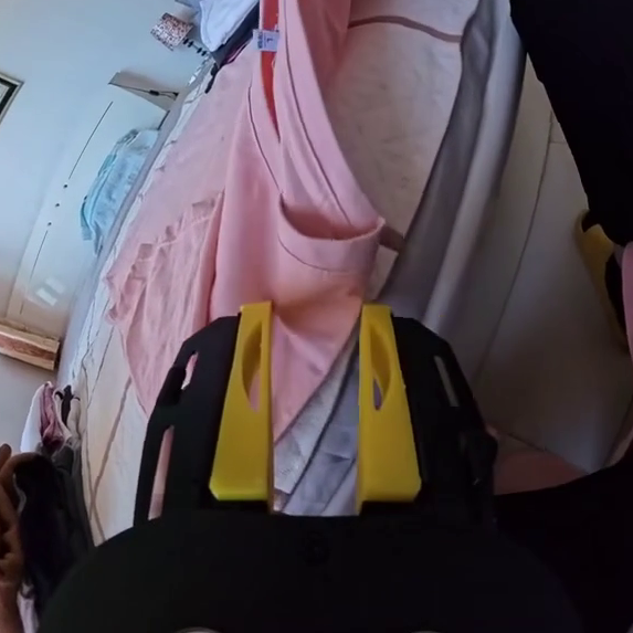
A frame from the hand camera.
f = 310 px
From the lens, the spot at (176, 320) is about 24 cm away.
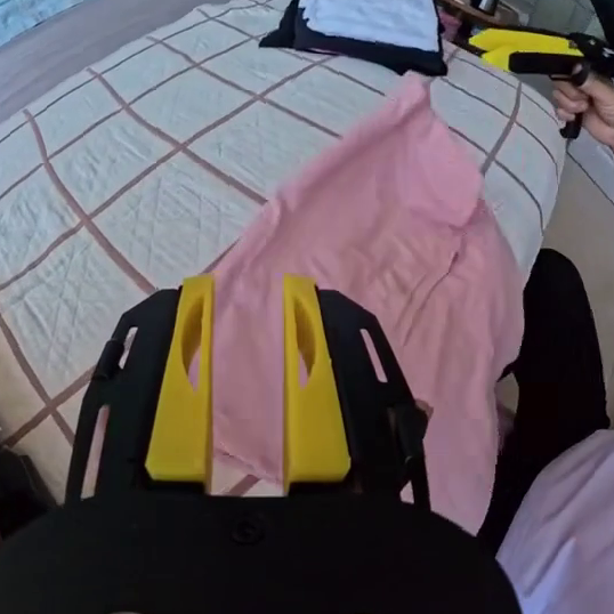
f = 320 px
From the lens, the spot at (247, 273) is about 41 cm away.
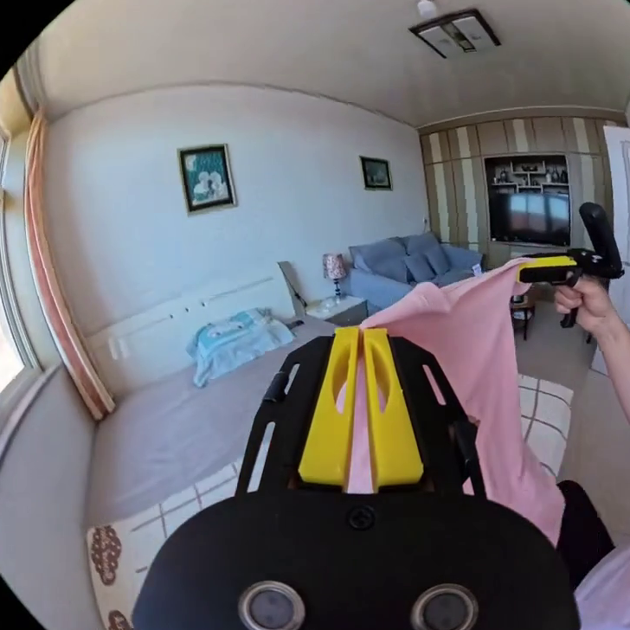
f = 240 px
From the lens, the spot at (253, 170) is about 225 cm away.
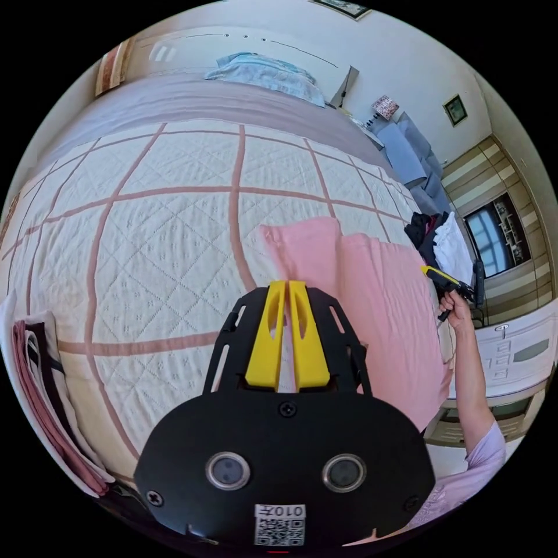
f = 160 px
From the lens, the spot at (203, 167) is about 24 cm away.
